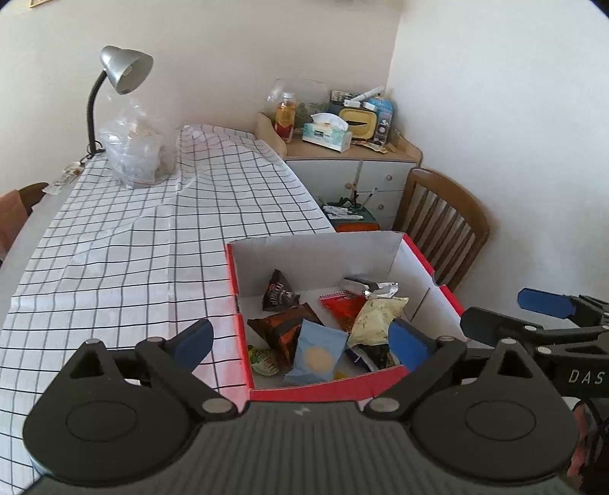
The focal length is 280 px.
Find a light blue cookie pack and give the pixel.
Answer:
[318, 356]

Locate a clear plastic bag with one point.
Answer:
(135, 152)

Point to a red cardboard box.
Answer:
(243,341)

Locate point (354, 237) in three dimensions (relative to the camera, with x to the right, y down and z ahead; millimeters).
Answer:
(80, -25, 427)

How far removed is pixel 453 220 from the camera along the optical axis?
936 mm

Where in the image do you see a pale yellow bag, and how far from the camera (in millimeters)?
(375, 316), 342 millimeters

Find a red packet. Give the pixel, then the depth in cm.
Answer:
(345, 307), 41.3 cm

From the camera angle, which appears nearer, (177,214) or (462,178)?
(177,214)

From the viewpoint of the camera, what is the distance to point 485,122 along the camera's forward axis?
0.75 m

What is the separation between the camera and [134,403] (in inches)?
2.10

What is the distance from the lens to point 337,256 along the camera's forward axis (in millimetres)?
439

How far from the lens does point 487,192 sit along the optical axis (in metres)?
0.81

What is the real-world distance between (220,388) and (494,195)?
3.162 feet

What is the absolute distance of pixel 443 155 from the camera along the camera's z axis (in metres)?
0.97

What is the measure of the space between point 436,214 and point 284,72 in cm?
82.9

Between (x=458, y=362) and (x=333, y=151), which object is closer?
(x=458, y=362)

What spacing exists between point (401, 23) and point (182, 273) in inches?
54.02

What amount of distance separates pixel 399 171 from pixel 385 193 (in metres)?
0.11

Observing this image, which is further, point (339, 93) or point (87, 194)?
point (339, 93)

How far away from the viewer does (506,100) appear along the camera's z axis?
0.64 metres

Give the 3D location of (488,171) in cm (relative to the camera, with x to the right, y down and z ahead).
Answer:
(63.9, -28.2, 79.2)

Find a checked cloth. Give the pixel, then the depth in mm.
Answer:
[152, 229], 526 mm

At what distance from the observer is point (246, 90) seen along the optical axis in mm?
972
